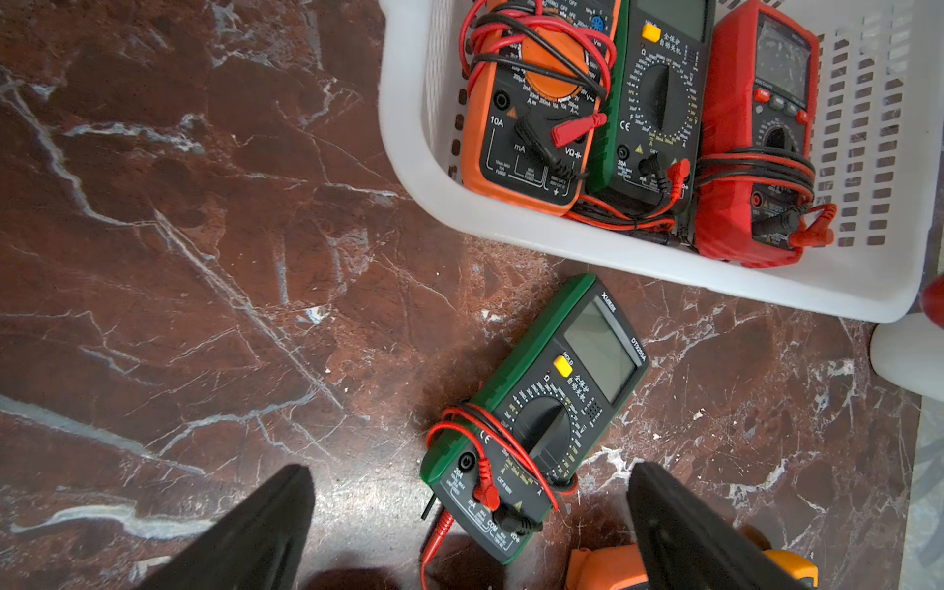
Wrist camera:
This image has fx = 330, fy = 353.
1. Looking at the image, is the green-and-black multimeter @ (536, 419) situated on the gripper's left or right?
Right
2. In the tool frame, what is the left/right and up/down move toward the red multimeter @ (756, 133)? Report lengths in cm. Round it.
Right 20 cm / up 8 cm
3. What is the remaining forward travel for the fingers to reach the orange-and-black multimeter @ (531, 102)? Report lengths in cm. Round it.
15 cm
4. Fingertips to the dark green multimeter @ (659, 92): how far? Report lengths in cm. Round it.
26 cm
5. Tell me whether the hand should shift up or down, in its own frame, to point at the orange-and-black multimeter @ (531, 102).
Up
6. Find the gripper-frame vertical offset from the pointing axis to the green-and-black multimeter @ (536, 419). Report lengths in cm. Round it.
Down 7 cm
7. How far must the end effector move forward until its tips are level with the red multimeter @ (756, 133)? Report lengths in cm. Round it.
19 cm
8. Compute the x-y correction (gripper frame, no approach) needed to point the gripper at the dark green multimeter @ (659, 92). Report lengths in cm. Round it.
Right 13 cm / up 10 cm
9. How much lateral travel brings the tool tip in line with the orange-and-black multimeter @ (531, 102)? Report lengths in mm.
Right 35 mm
